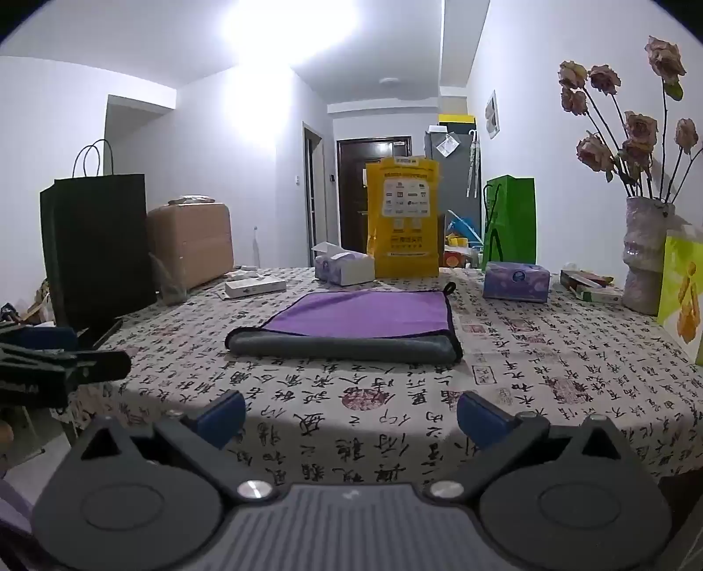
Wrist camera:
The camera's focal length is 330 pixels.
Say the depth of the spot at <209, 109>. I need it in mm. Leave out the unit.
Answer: 2763
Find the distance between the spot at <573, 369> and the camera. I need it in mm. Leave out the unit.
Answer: 312
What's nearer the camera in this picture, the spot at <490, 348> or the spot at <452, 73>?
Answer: spot at <490, 348>
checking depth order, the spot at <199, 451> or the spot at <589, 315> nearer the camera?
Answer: spot at <199, 451>
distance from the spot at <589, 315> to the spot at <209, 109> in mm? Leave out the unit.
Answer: 3777
